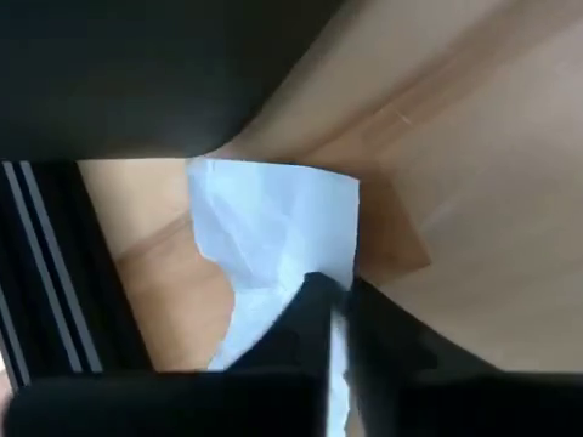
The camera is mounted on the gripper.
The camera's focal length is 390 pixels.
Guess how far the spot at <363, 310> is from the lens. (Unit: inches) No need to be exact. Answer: 3 in
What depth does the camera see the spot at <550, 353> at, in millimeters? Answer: 91 mm
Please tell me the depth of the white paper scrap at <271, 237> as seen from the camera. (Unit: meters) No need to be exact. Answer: 0.13 m
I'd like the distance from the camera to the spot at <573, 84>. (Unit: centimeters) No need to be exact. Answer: 9 cm
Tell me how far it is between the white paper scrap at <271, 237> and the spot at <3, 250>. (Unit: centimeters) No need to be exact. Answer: 15 cm
